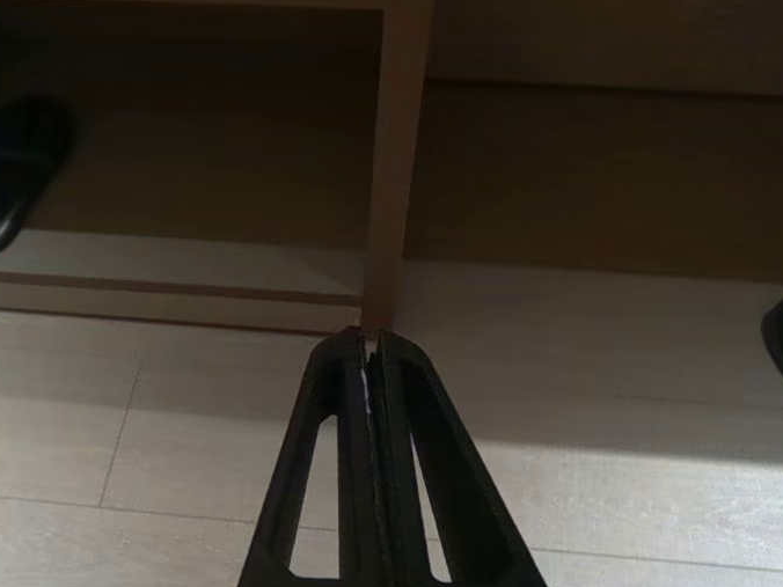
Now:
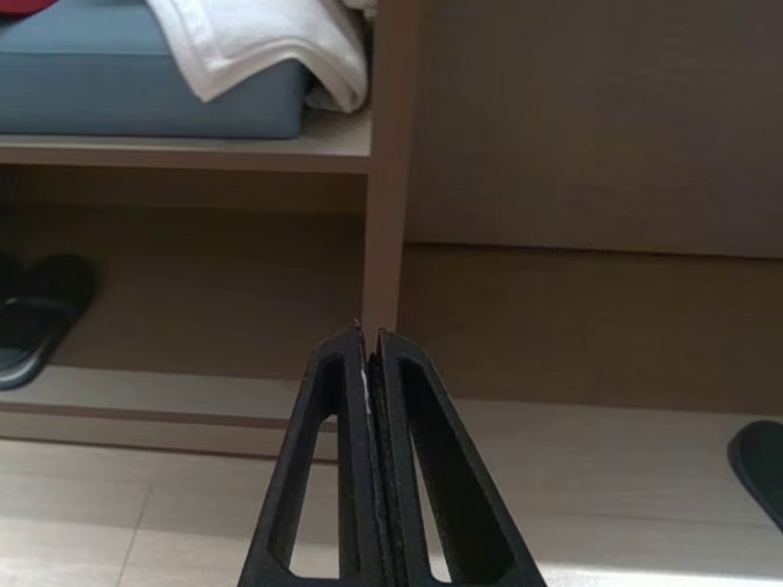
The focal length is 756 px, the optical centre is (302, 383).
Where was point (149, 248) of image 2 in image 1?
[132, 87]
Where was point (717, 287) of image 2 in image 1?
[768, 135]
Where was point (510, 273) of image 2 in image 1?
[537, 117]
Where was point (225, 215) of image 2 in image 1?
[217, 47]
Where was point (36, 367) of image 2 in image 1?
[10, 231]
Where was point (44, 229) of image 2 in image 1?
[12, 64]
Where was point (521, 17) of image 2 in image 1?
out of view
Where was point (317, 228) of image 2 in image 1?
[322, 63]
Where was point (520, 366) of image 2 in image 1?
[543, 227]
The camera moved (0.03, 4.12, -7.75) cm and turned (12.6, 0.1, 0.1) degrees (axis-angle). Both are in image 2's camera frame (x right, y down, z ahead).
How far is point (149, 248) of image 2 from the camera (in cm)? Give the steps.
Match in image 1: (132, 87)
Lens distortion: small
With the camera's turn undone = (132, 87) rotated by (-12.6, -0.1, -0.1) degrees = (140, 266)
Disparity in y = 266 − 248 = 18 px
Pixels from centre = 266 − 383 = -117 px
Depth = (focal length × move down − pixels from centre × move ahead) / disparity = (756 × 4.12 − (-117) × (-7.75)) / 18 = (3114.72 − 906.75) / 18 = 2207.97 / 18 = 122.7 cm
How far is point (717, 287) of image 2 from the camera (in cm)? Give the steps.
Match in image 1: (768, 135)
Lens distortion: small
With the camera's turn undone = (768, 135) rotated by (-12.6, -0.1, -0.1) degrees = (745, 309)
Disparity in x = 745 − 717 = 28 px
Pixels from centre = 745 − 302 = 443 px
Depth = (focal length × move right − pixels from centre × move ahead) / disparity = (756 × 0.03 − 443 × (-7.75)) / 28 = (22.68 − (-3433.25)) / 28 = 3455.93 / 28 = 123.4 cm
